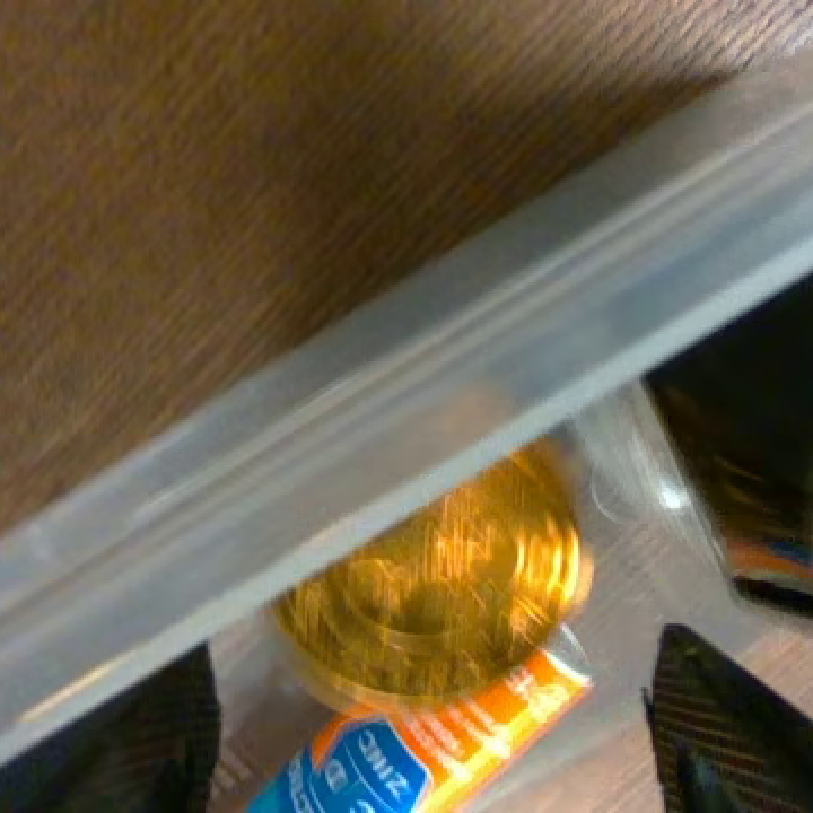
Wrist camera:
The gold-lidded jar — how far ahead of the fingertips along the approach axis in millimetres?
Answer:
43
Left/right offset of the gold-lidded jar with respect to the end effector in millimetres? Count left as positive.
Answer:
4
